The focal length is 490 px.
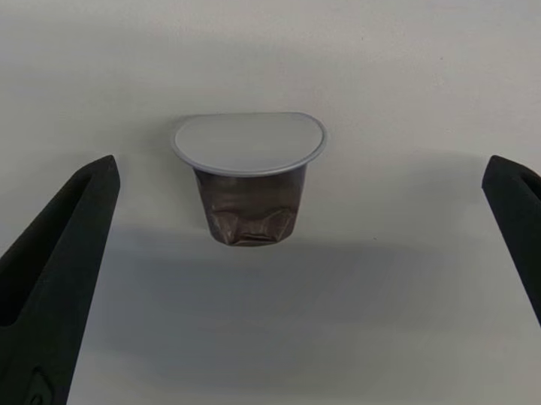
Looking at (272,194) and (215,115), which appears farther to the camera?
(215,115)

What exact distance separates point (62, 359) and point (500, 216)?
0.318ft

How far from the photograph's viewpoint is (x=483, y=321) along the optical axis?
0.493 ft

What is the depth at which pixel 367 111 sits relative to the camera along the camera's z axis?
13.4cm

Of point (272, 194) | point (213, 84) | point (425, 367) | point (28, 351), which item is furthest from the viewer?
point (425, 367)

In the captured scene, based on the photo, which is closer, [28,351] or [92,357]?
[28,351]

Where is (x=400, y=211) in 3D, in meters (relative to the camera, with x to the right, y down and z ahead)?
(0.038, 0.003, 0.141)

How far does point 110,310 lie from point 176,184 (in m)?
0.043

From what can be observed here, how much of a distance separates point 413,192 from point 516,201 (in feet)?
0.121

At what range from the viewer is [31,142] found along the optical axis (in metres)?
0.130

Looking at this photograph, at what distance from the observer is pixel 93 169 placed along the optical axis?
0.362 feet

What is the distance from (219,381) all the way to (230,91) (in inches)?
3.42

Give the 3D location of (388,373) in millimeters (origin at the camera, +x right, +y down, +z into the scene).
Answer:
(37, 54, 152)

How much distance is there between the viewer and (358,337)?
0.488 feet

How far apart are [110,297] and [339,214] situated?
0.071 m

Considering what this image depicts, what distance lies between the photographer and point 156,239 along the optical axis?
138mm

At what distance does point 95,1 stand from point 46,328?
8.6 cm

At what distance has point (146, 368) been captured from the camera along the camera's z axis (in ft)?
0.481

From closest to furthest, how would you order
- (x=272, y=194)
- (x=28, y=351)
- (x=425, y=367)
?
(x=28, y=351) < (x=272, y=194) < (x=425, y=367)

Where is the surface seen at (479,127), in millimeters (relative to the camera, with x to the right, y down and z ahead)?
(59, -21, 137)

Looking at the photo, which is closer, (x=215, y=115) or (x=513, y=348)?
(x=215, y=115)

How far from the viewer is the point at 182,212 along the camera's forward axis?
0.448 feet

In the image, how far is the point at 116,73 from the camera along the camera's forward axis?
0.418ft
